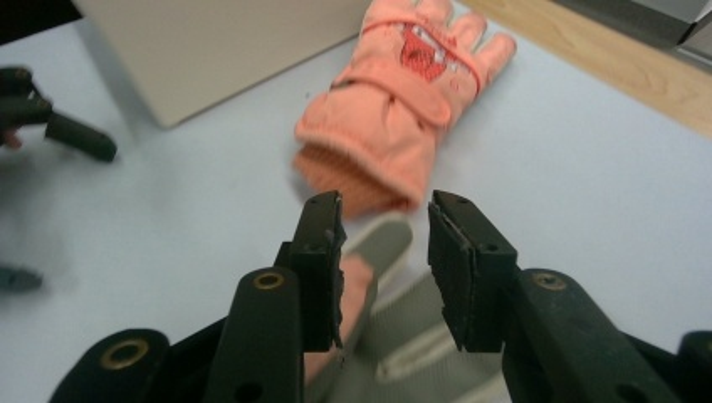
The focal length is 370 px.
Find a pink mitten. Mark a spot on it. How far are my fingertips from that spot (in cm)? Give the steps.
Where the fingertips would meet: pixel (384, 222), depth ≈ 11.2 cm
Pink mitten: pixel (375, 125), depth ≈ 19.5 cm
Forward = object depth − fingertip depth = 19.5 − 11.2 = 8.3 cm
Right of the fingertips ≈ 0.2 cm
Down from the fingertips ≈ -4.7 cm
Straight-line distance = √(forward² + right² + down²) = √(8.3² + 0.2² + (-4.7)²) = 9.5 cm
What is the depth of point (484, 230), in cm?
8.2
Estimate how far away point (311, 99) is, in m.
0.28
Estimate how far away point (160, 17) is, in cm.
21.4
